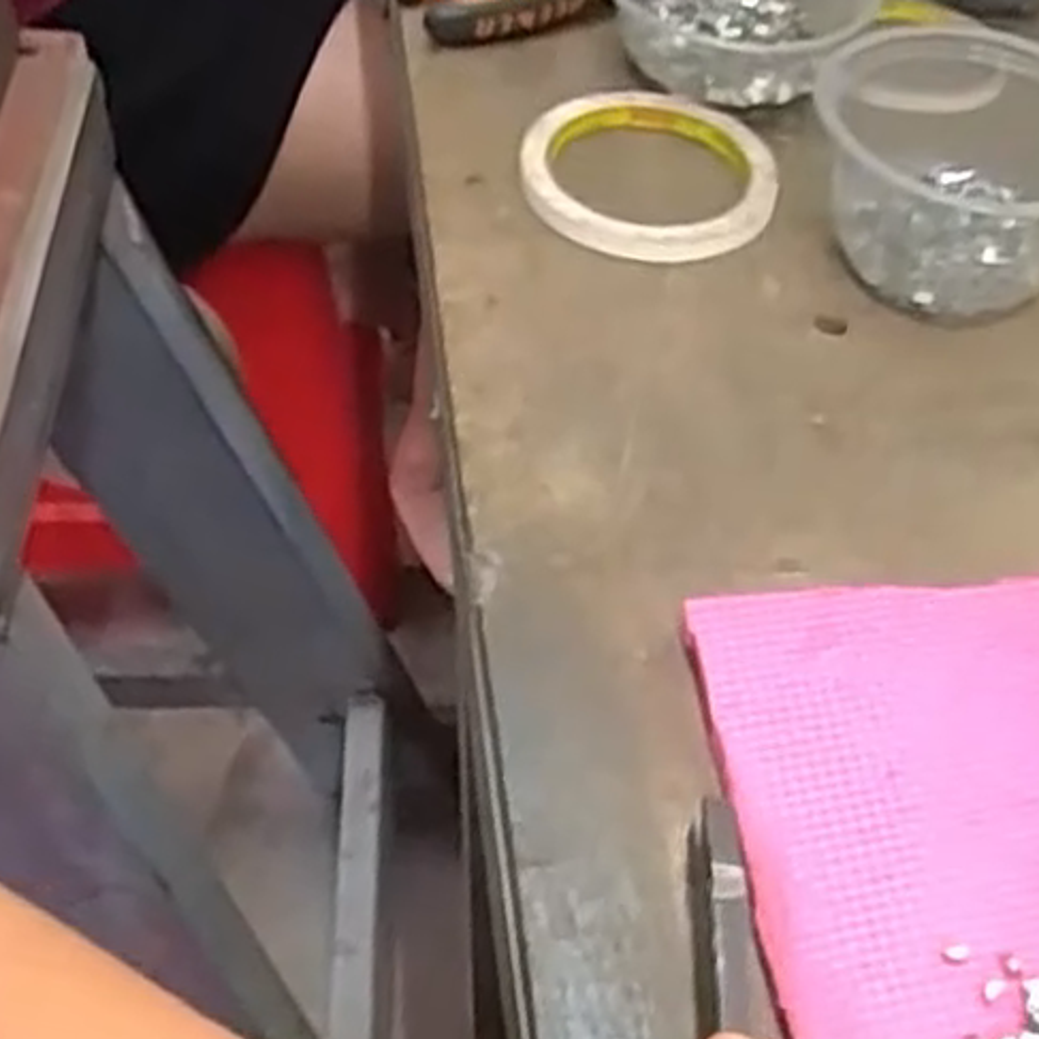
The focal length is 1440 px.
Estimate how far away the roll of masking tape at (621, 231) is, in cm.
55.7
